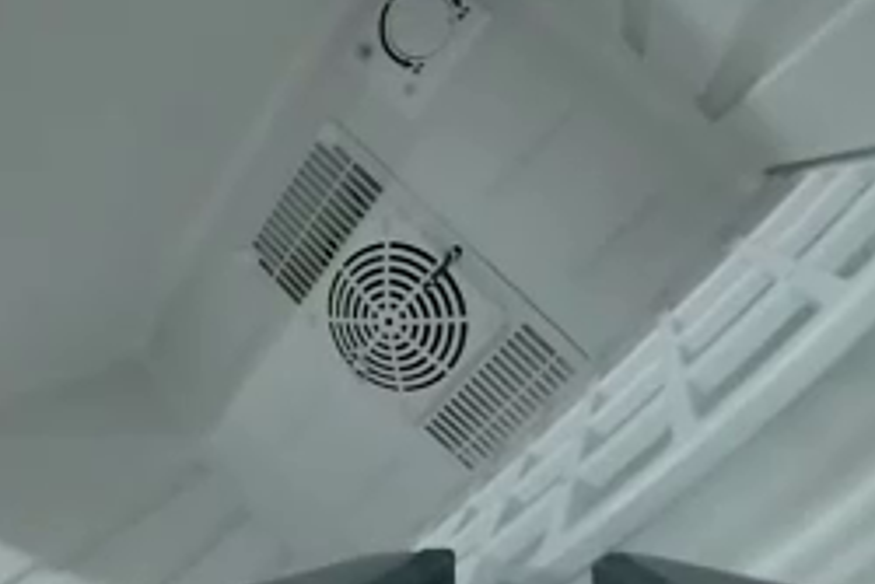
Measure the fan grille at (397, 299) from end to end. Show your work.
Actual span ≈ 8.4 cm
Opposite edges: (397, 239), (397, 389)
Span in pixels = 389 − 239 = 150 px
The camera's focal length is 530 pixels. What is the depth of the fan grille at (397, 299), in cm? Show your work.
Depth = focal length × actual span ÷ span in pixels = 530 × 8.4 ÷ 150 = 29.7 cm
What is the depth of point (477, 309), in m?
0.27
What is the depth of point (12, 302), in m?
0.21
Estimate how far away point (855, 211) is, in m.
0.10
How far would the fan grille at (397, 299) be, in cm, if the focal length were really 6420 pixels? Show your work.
Depth = focal length × actual span ÷ span in pixels = 6420 × 8.4 ÷ 150 = 359.5 cm
